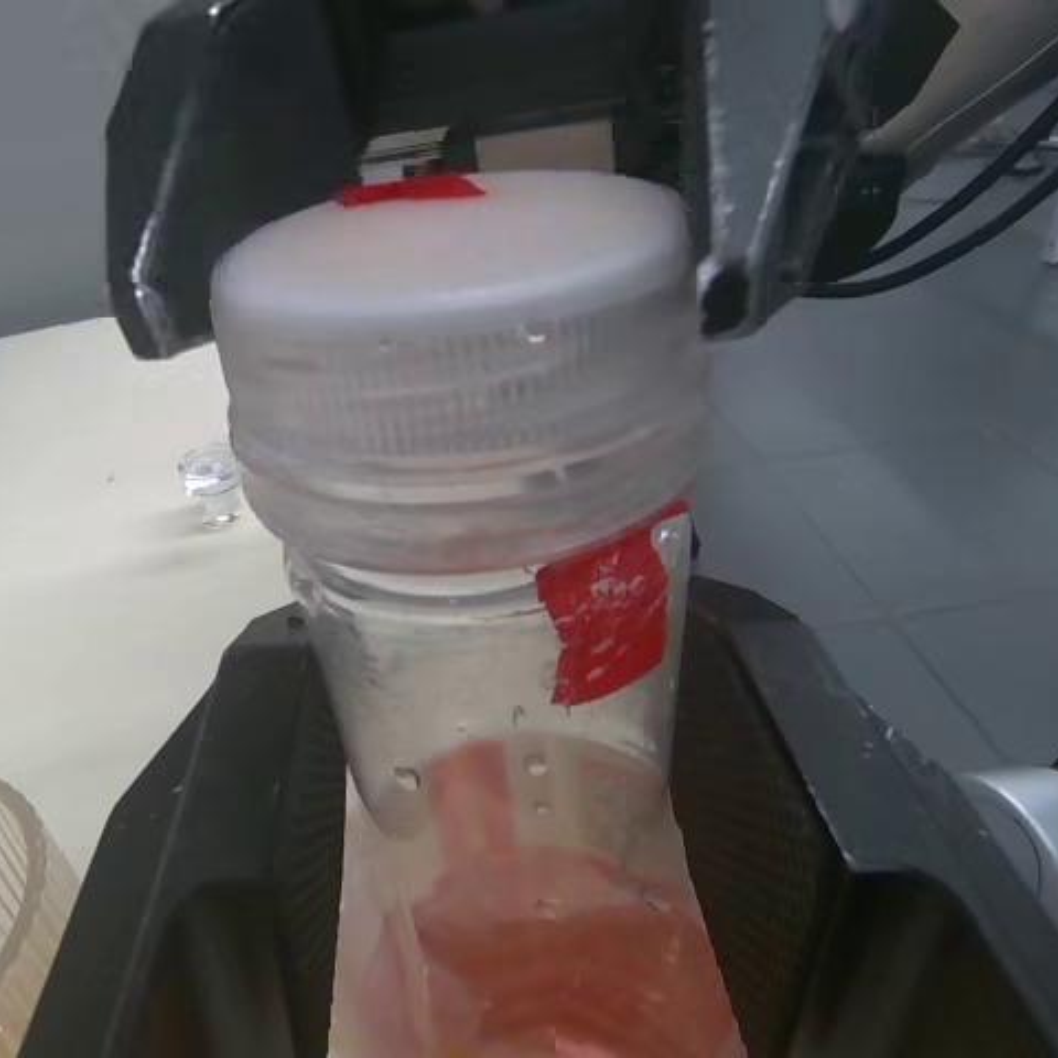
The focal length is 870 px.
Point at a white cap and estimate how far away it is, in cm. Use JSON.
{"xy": [461, 353], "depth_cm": 5.2}
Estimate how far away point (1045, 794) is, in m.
0.321
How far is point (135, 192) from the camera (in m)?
0.064
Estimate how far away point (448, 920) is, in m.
0.087
